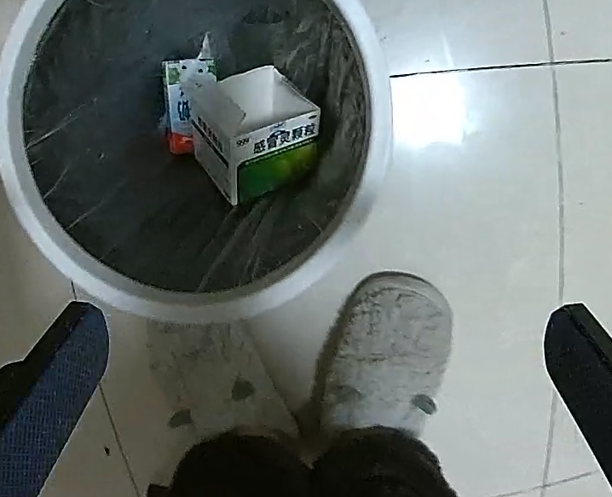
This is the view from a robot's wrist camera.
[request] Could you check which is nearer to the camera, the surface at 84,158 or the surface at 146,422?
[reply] the surface at 84,158
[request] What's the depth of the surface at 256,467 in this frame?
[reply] 48.0 cm
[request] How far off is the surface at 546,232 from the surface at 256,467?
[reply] 37.9 cm
